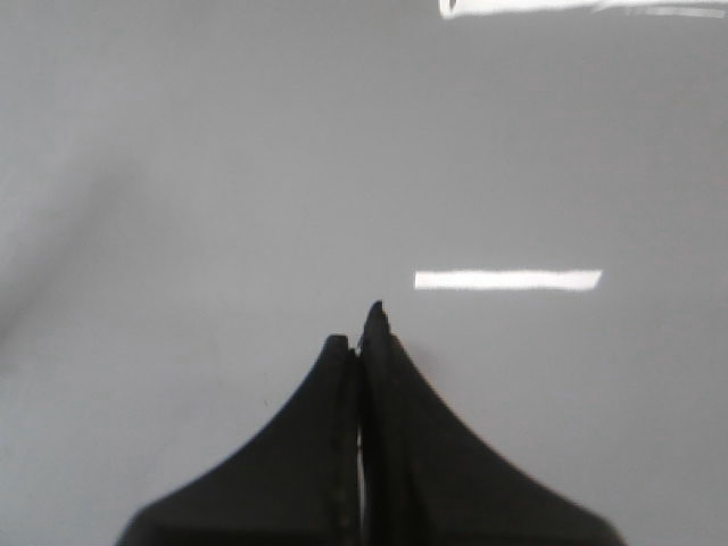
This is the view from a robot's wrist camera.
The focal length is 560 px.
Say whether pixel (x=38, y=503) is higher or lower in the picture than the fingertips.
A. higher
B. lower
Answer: B
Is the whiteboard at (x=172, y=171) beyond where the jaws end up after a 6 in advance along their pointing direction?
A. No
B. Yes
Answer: B
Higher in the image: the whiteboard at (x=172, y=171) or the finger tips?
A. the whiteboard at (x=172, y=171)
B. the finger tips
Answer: A
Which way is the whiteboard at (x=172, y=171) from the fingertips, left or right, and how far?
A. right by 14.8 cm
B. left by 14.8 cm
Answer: B
